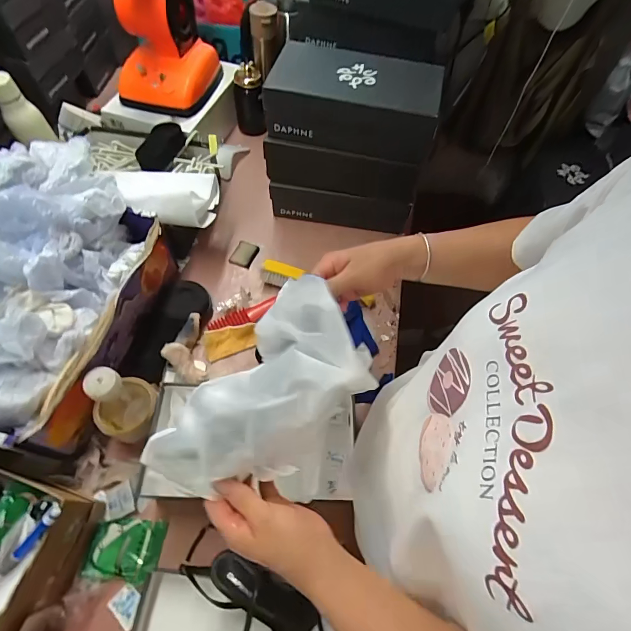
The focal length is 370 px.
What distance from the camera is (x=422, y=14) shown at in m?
0.779

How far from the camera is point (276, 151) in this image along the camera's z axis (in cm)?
72.3

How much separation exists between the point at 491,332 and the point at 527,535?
0.434 ft

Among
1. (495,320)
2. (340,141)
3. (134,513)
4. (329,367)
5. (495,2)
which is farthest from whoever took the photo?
(495,2)

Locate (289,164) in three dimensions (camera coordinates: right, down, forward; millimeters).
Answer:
(-52, -298, 739)

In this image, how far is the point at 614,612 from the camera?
15.8 centimetres

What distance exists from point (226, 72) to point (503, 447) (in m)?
0.992

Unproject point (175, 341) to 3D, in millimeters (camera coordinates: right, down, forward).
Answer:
(-245, 46, 657)

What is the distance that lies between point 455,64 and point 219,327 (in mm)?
897

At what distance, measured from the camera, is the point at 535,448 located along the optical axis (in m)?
0.214

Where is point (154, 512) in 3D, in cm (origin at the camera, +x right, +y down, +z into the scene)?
(-23.7, 29.1, 55.2)

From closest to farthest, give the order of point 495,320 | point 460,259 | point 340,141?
point 495,320 → point 460,259 → point 340,141

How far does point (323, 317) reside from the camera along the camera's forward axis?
0.371 metres

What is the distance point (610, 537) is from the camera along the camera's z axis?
0.167 m

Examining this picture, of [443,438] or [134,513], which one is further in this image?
[134,513]

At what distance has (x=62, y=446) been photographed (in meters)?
0.546

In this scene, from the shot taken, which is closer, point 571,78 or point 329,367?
point 329,367

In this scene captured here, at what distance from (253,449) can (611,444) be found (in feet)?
0.879

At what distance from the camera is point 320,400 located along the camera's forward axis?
1.109 feet

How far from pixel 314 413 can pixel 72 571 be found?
1.433 ft

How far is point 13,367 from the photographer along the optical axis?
0.488m
